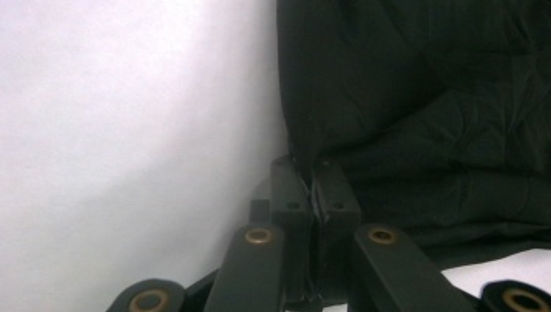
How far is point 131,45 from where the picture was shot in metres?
0.11

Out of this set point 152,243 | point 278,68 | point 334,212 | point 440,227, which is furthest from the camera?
point 440,227

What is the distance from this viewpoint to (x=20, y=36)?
0.319ft

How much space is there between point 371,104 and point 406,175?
39 mm

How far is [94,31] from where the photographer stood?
10.8 centimetres

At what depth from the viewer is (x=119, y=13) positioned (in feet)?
0.38

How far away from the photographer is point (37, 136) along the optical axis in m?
0.09

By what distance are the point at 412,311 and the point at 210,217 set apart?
0.242 ft

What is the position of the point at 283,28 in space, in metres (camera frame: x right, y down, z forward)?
(0.003, -0.045, 0.120)

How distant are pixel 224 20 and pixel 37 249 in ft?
0.33

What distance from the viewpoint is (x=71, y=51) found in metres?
0.10

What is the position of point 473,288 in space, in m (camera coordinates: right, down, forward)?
(0.108, 0.072, 0.182)

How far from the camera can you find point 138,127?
108mm

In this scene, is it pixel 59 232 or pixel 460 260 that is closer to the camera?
pixel 59 232

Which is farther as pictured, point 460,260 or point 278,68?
point 460,260

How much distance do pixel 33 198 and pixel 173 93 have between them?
5.3 centimetres

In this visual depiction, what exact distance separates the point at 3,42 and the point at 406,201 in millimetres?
160

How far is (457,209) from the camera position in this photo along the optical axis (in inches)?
6.73

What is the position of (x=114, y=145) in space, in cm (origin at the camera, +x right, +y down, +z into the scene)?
(-5.0, -0.3, 10.3)

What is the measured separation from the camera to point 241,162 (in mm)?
123

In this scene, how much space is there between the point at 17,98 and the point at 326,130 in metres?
0.10

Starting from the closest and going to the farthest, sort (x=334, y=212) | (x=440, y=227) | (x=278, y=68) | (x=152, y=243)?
(x=334, y=212), (x=152, y=243), (x=278, y=68), (x=440, y=227)

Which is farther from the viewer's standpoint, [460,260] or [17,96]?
[460,260]
